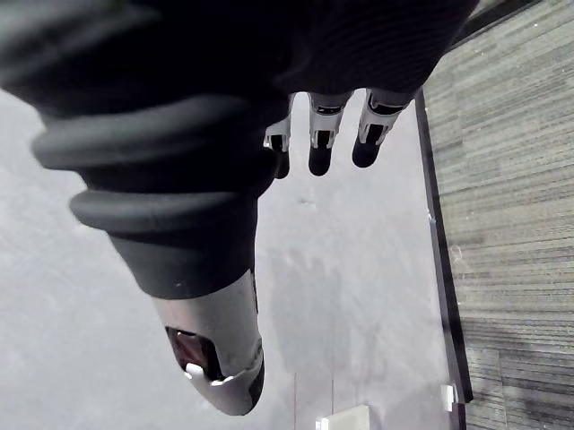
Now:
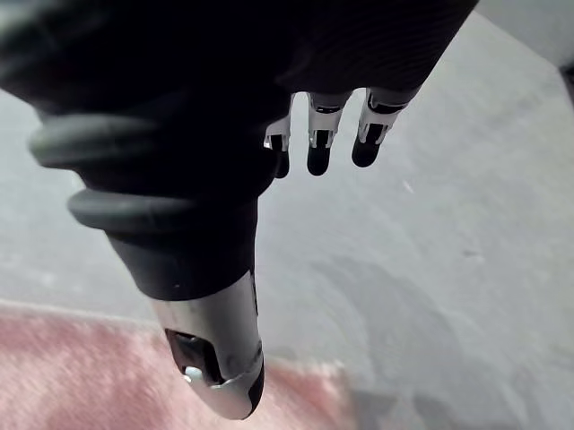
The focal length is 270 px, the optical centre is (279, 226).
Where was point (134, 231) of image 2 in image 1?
on the gripper
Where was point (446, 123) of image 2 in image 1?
hidden
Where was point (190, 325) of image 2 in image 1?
on the gripper
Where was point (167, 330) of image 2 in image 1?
on the gripper
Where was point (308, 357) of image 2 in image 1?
[83, 319]
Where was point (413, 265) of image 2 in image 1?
hidden
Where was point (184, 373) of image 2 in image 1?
on the gripper
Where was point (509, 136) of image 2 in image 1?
hidden
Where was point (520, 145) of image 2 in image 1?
hidden
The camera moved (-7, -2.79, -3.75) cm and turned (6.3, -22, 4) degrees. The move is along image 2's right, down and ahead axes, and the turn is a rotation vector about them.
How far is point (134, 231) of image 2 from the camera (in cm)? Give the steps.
Same point in image 1: it moves with the camera, so can't triangulate
Depth by eye: about 5.1 cm
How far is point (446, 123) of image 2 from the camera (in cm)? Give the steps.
Same point in image 1: hidden, so can't triangulate
Depth by eye: about 40.2 cm
